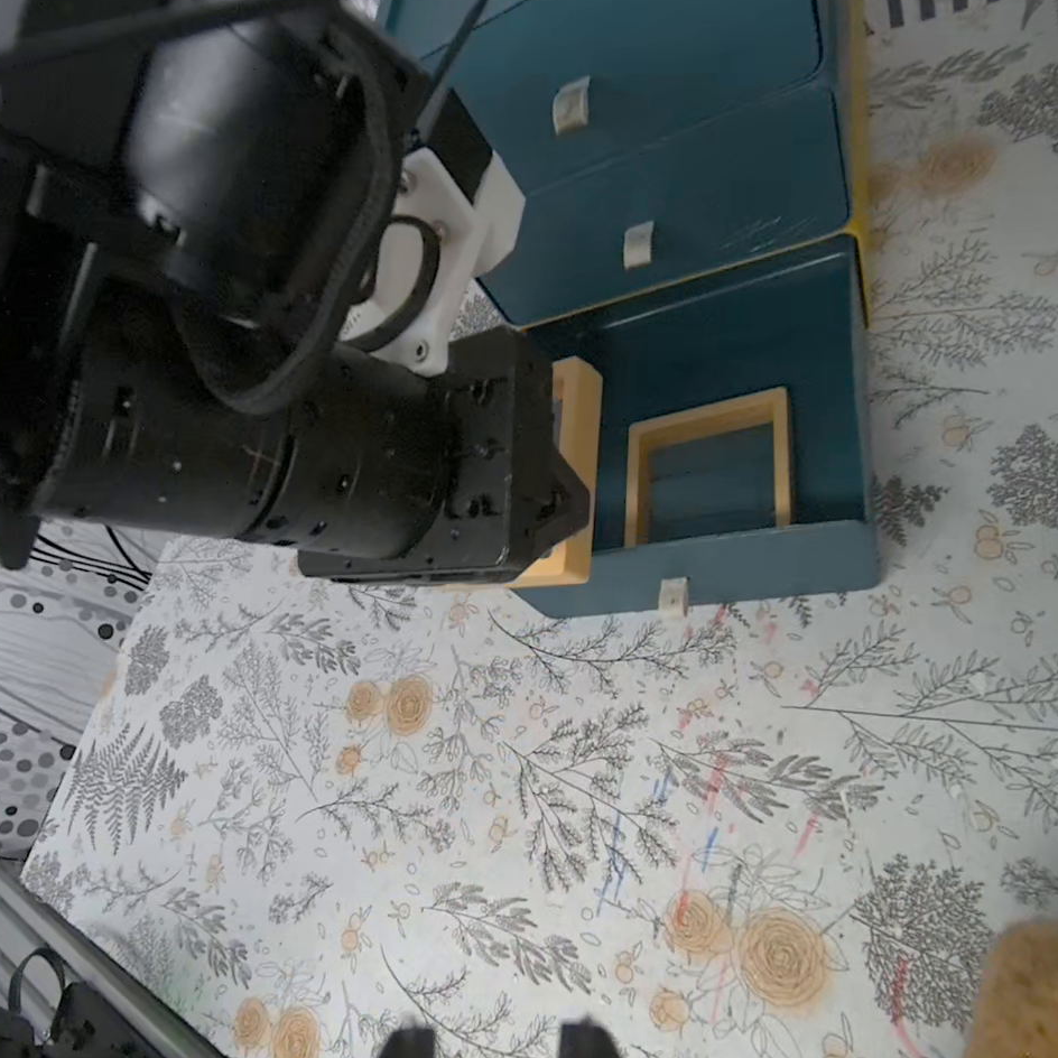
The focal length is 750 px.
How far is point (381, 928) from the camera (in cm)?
45.3
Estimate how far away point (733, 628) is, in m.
0.402
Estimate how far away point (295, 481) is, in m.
0.195
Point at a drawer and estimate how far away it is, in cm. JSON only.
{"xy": [740, 186], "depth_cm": 34.0}
